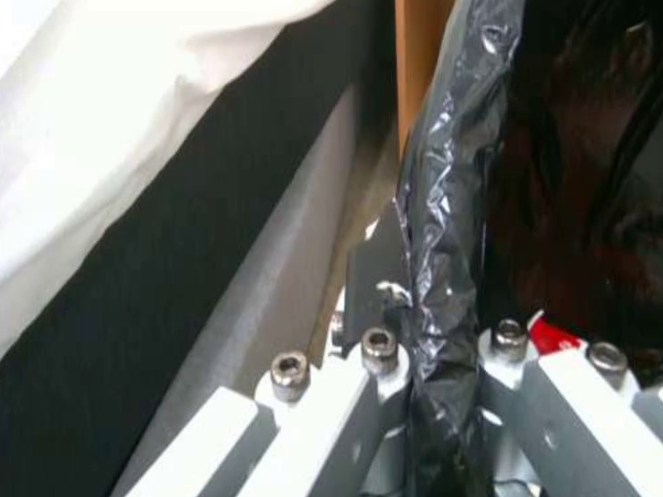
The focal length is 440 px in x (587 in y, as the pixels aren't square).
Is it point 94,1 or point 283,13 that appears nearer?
point 94,1

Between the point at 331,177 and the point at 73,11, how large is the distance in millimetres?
350

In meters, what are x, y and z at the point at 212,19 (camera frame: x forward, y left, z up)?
(0.260, 0.071, 0.103)

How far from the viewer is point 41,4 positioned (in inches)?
6.33

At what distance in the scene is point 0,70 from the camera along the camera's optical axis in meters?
0.151

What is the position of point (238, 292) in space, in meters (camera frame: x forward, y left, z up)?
(0.352, 0.074, -0.026)

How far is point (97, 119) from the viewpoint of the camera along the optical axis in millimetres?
191

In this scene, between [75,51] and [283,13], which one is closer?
[75,51]

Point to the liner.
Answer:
[446,207]

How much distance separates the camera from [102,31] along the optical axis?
0.188 m

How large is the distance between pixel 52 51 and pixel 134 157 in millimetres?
52

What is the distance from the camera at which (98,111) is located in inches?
7.49

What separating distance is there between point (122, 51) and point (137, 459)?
0.605ft

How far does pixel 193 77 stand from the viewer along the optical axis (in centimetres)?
24.8

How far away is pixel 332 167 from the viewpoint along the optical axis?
1.680 ft

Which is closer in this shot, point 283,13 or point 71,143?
point 71,143

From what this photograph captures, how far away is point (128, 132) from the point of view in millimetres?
207

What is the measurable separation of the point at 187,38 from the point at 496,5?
18.5cm
